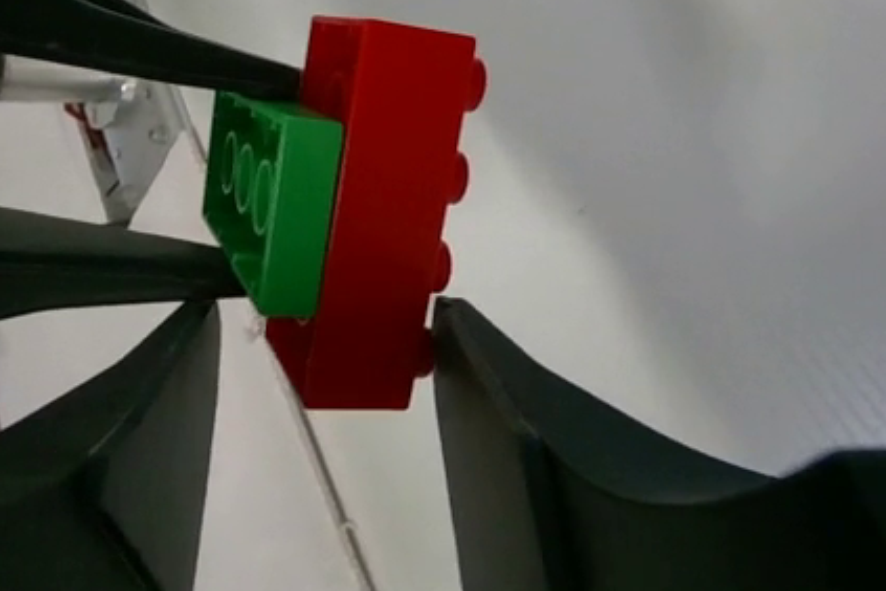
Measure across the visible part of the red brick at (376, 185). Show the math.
Actual span ≈ 6.2 cm
Edges: (339, 408), (403, 25)
Span in pixels = √((403 - 339)² + (408 - 25)²) = 388 px
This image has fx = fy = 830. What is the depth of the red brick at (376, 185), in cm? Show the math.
Distance = focal length × actual span / span in pixels = 830 × 6.2 / 388 = 13.3 cm
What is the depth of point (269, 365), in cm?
40.7
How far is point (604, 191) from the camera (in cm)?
25.2
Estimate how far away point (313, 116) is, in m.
0.128
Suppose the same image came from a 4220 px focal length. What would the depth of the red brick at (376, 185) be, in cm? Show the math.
Distance = focal length × actual span / span in pixels = 4220 × 6.2 / 388 = 67.4 cm
